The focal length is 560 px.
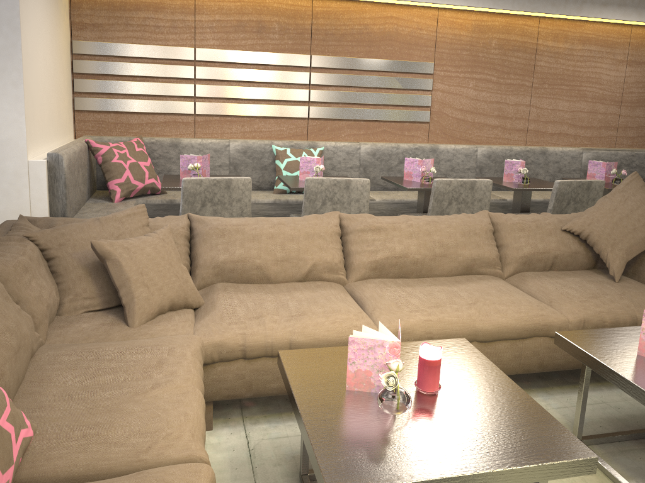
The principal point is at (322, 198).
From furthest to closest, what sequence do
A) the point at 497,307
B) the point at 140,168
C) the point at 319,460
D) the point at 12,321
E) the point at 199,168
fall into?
1. the point at 140,168
2. the point at 199,168
3. the point at 497,307
4. the point at 12,321
5. the point at 319,460

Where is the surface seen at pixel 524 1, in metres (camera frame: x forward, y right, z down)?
(4.61, 1.67, -1.63)

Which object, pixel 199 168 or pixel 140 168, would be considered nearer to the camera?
pixel 199 168

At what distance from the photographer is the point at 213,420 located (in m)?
2.09

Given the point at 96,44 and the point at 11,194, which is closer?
the point at 11,194

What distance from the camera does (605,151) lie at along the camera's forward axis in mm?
5091

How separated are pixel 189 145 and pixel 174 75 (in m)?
0.55

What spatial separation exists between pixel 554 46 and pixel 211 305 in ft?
13.6

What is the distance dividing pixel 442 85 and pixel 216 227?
3.00 m

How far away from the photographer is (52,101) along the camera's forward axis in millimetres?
3491

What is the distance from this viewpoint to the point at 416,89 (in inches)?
186

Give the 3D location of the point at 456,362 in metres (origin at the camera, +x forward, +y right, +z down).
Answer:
(1.75, 0.42, 0.52)

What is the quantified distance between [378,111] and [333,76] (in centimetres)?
49

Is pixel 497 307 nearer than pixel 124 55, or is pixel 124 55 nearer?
pixel 497 307

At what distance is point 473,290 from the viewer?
2.46m

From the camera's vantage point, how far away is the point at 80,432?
1331mm

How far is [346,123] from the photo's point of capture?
4639 millimetres

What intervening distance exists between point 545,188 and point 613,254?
1246 mm

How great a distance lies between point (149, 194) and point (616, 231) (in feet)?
9.80

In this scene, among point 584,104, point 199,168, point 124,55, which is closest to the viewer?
point 199,168

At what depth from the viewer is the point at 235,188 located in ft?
9.94

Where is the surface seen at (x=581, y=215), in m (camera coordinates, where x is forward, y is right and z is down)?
(2.78, 1.29, 0.09)

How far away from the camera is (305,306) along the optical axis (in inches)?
86.5
